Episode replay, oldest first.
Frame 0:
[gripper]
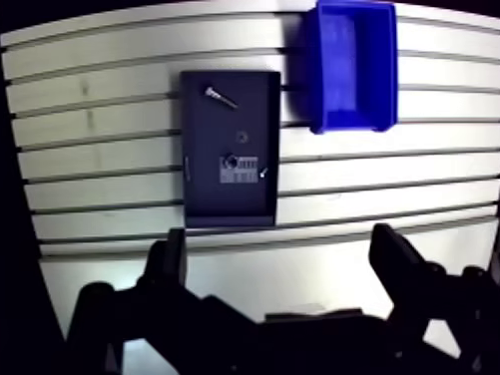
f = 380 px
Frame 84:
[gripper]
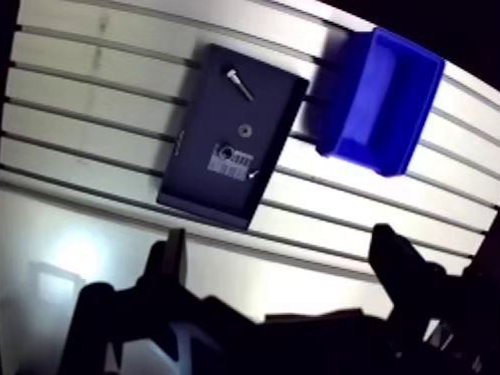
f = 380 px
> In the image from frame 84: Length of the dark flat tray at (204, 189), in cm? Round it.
21cm.
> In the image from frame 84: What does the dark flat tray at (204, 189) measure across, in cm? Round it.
13cm.
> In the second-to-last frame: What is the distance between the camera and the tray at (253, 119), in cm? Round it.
50cm.
